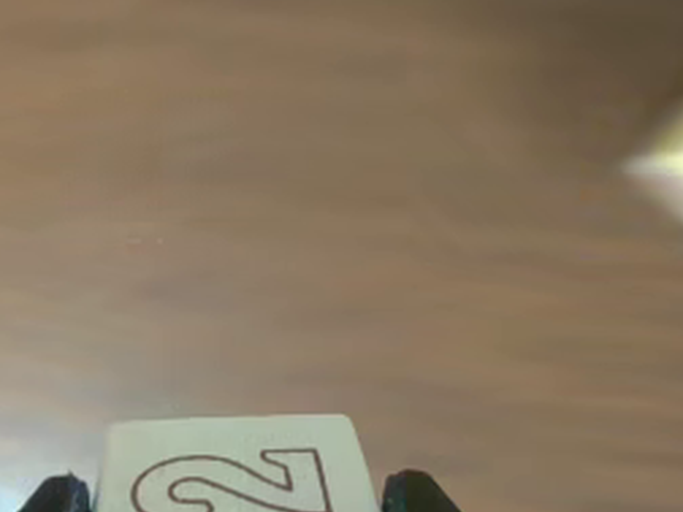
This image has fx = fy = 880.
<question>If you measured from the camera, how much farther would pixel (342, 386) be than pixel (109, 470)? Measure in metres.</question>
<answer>about 0.182 meters</answer>
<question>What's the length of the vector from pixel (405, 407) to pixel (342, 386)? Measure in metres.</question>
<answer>about 0.020 meters</answer>
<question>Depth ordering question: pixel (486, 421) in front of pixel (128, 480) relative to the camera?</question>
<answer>no</answer>
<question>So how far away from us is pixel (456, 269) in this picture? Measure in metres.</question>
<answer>about 0.276 meters</answer>
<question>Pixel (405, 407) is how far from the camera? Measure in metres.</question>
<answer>about 0.274 meters</answer>
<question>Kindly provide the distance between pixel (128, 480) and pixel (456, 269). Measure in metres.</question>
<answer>about 0.195 meters</answer>
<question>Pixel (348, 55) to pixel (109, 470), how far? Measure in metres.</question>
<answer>about 0.206 meters</answer>
